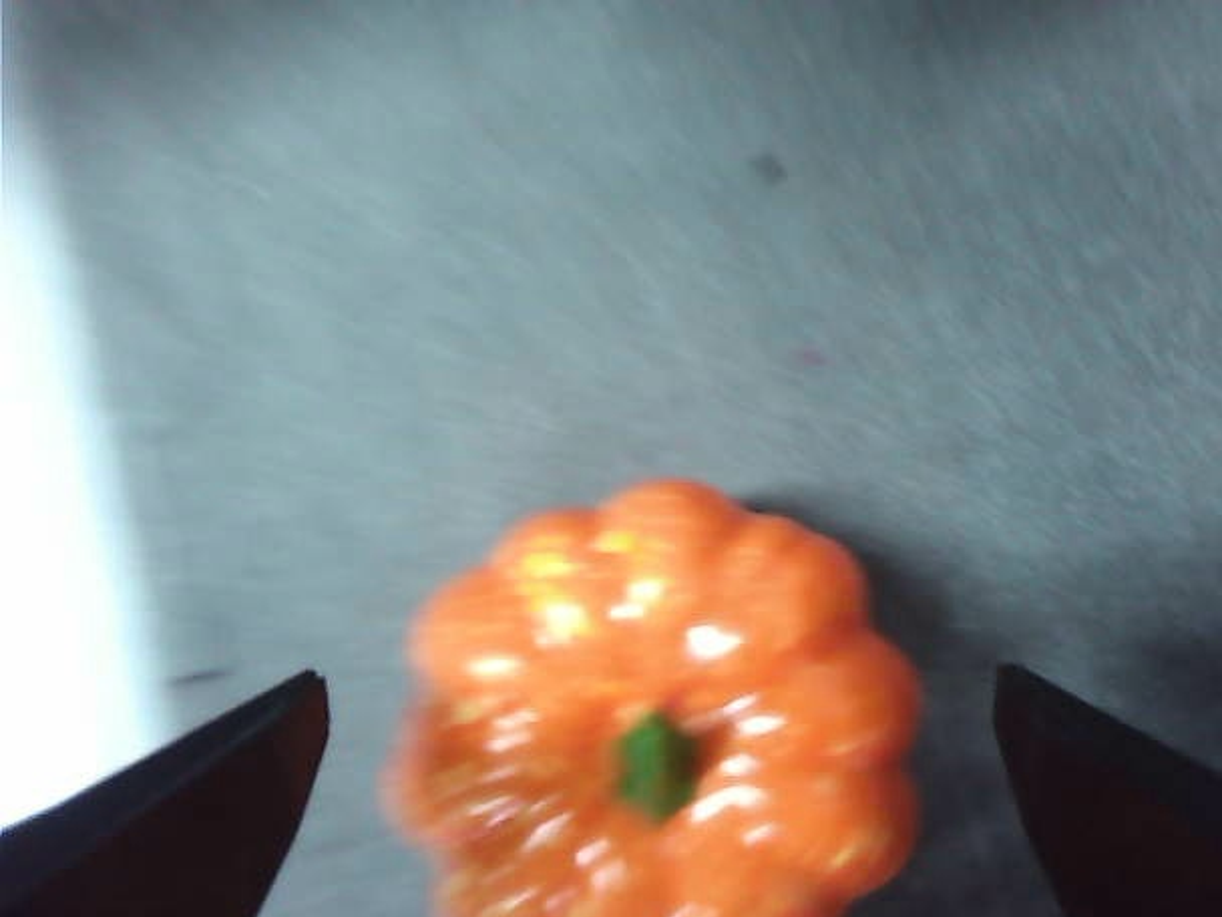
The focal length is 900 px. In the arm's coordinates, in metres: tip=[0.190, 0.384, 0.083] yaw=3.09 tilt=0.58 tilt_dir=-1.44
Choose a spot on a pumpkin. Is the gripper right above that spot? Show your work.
Pumpkin: pixel (654, 724)
Where the gripper would land: (671, 695)
Error right in the picture ≈ -0.003 m
Error up in the picture ≈ -0.004 m
Picture right, in the arm's axes = (cos(yaw), sin(yaw)) = (cos(3.09), sin(3.09)) = (-0.999, 0.052)
Picture up, in the arm's axes = (-sin(yaw), cos(yaw)) = (-0.052, -0.999)
Move = error right × picture right + error up × picture up = -0.003 × (-0.999, 0.052) + (-0.004) × (-0.052, -0.999) = (0.003, 0.004) m
Goal = tip + move = (0.190, 0.384) + (0.003, 0.004) = (0.193, 0.388) m
Length of the move = √(0.003² + 0.004²) = 0.005 m
Lined up (within 0.02 m)? 0.005 < 0.02, so yes
